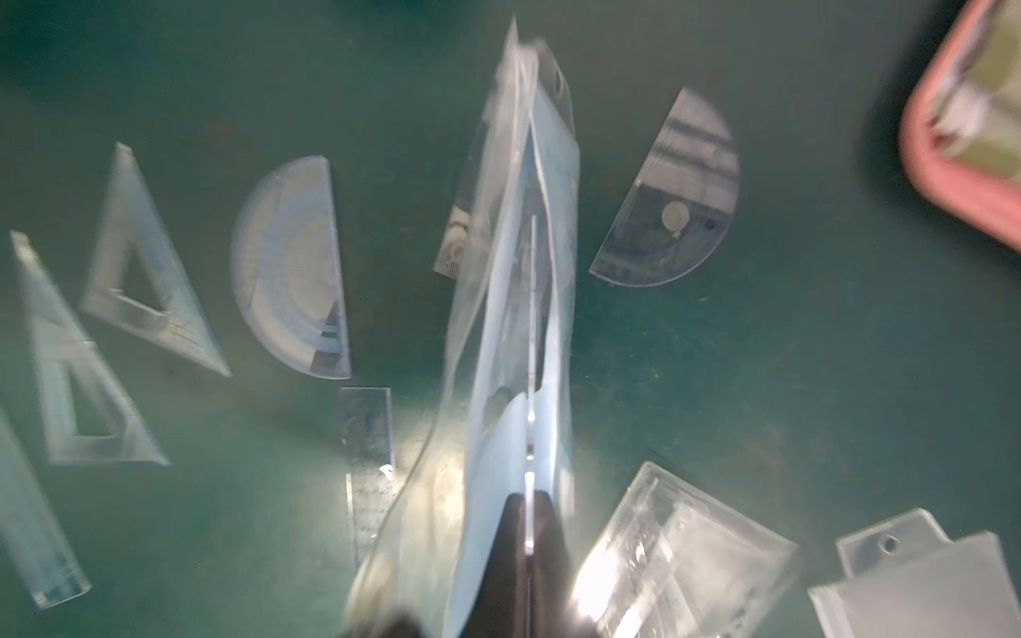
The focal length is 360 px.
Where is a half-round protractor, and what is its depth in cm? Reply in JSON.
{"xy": [285, 260], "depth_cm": 18.7}
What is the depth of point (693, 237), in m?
0.172
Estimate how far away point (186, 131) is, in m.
0.185
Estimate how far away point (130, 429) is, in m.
0.202
